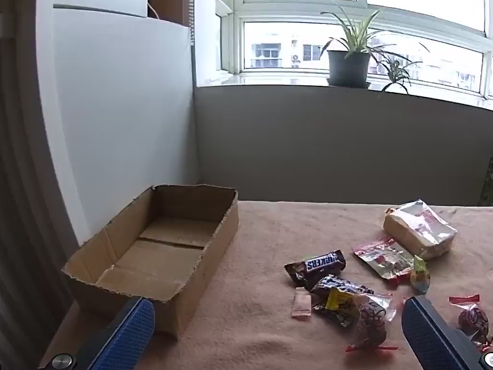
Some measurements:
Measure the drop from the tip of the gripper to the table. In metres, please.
The drop is 0.172m.
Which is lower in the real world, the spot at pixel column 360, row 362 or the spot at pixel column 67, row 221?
It's the spot at pixel column 360, row 362.
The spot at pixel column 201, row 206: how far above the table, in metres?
It's 0.029m up.
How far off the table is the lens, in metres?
It's 0.266m up.
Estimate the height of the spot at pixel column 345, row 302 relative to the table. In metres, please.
Its height is 0.020m.
